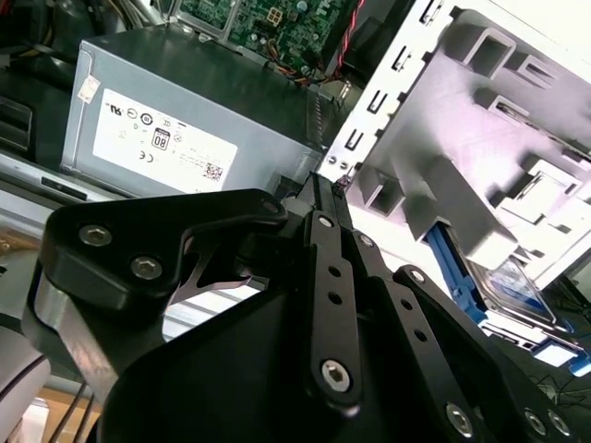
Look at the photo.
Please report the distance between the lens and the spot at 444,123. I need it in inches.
Approximately 13.8 inches.
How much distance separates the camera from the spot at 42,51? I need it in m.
0.315 metres.
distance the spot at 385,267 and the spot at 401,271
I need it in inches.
Around 0.2 inches.
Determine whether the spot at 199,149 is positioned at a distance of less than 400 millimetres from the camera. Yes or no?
yes
